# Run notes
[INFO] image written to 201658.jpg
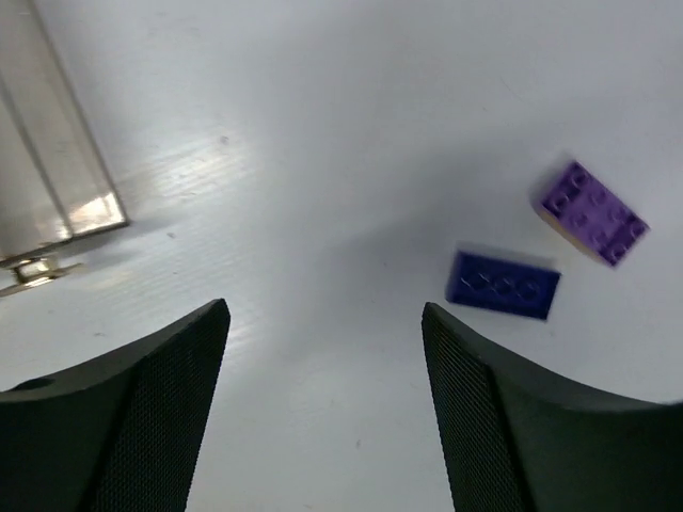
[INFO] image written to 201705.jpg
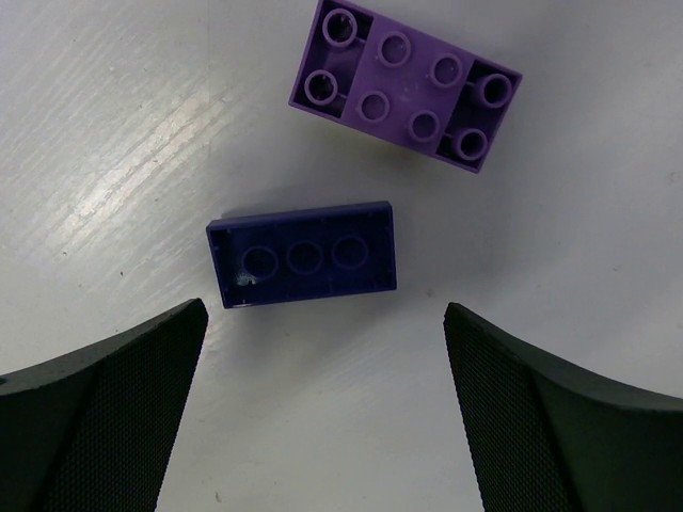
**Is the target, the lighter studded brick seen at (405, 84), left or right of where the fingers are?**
Right

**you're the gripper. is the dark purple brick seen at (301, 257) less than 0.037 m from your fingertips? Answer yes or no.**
Yes

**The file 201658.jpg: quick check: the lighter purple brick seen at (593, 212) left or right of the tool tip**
Right

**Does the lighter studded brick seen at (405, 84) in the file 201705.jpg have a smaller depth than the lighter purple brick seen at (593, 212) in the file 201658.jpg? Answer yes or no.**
Yes

